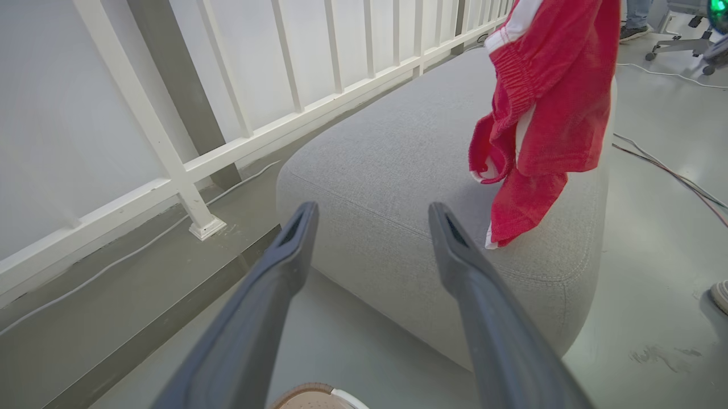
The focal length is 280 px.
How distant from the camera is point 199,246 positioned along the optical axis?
0.708 metres

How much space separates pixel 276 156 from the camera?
3.446ft

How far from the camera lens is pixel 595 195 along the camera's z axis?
40.2 cm

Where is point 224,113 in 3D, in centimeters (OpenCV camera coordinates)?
(-44.4, -25.6, 87.6)

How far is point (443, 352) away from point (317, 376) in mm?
253

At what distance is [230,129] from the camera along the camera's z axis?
912 mm

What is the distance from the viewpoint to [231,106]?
879 mm

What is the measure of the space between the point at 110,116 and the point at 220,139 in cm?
28.1

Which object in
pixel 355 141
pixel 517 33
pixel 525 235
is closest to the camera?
pixel 517 33

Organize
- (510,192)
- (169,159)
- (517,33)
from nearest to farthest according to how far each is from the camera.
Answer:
(517,33), (510,192), (169,159)

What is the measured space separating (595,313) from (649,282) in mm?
188

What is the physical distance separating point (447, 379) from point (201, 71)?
976 millimetres

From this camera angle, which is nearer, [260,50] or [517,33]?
[517,33]

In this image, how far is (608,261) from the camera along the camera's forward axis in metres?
0.670

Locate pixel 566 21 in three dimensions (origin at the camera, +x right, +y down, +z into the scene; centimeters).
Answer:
(13.3, -11.3, 17.6)

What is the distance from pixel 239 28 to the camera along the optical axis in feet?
2.637

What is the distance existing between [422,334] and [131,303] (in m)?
0.621

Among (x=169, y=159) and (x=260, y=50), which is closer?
(x=169, y=159)

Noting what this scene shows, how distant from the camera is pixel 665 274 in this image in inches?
24.74

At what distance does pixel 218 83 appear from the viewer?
0.825 meters

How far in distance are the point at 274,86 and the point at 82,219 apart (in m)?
0.663

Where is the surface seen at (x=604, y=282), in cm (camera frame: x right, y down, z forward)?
(56.7, 20.8, 62.9)

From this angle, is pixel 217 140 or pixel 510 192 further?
pixel 217 140
